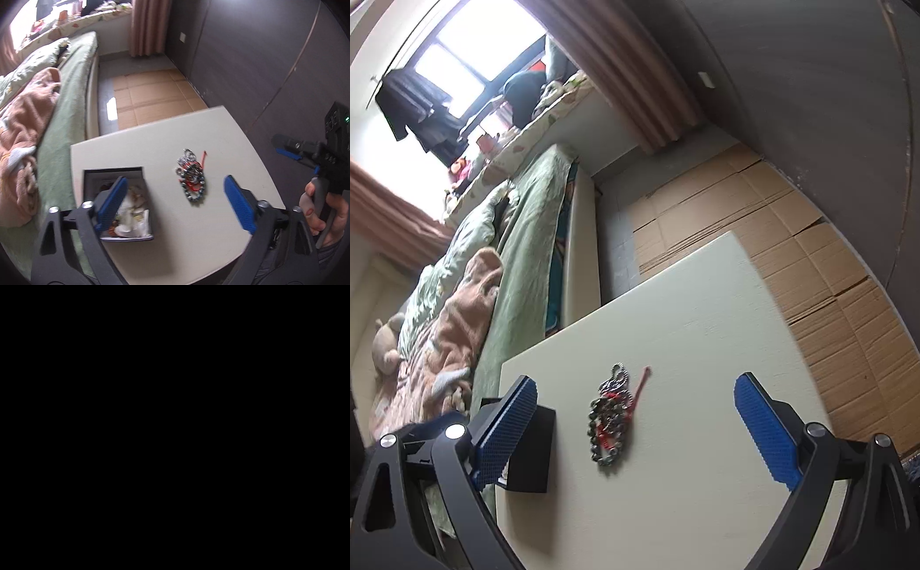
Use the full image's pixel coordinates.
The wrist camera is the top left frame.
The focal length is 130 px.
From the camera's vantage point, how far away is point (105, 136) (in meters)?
0.284

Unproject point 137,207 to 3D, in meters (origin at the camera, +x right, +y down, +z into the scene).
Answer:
(-0.061, 0.108, 0.194)

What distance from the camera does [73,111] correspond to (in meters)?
0.327

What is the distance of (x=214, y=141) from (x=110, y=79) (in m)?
1.199

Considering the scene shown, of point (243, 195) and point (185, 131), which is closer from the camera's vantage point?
point (243, 195)

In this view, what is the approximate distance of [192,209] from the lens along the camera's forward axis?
0.232m

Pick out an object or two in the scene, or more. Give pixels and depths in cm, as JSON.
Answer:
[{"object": "pale worktop", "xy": [197, 219], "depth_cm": 22.2}]

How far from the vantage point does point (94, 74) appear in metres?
0.787

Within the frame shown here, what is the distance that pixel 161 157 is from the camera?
0.923 feet

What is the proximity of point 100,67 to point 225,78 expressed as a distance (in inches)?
52.44

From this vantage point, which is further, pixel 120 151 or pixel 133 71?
pixel 133 71

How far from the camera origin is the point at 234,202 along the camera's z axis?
0.085 metres

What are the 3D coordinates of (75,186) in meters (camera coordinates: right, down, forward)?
(-0.205, 0.094, 0.210)

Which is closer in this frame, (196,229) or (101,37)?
(196,229)

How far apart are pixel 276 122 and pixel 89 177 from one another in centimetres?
74.9

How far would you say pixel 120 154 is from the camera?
268mm

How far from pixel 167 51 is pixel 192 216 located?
68.66 inches

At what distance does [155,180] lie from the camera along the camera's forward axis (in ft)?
0.829
